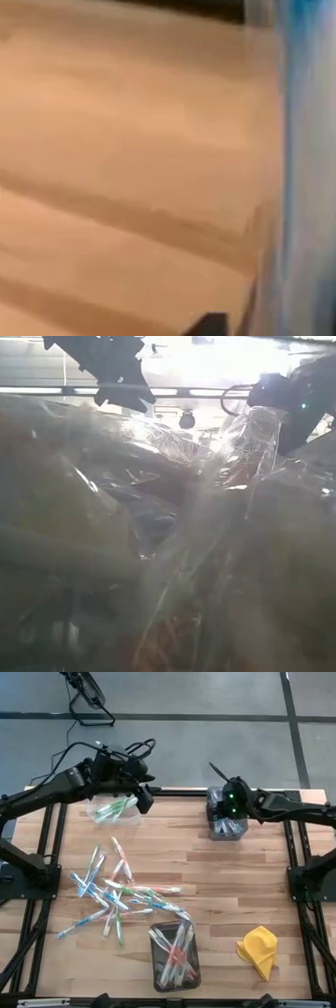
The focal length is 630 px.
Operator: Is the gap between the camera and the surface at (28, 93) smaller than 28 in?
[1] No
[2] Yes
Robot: 2
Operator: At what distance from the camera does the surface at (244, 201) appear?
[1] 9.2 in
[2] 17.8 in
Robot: 1
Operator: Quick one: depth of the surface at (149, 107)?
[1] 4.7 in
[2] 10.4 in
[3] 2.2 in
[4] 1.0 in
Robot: 2
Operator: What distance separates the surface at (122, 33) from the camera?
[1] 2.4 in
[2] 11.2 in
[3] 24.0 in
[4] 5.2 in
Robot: 2
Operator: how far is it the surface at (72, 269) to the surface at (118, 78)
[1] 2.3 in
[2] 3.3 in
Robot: 2
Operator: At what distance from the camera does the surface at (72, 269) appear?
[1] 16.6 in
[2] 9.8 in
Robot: 2
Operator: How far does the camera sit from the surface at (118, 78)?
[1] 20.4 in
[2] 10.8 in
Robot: 2
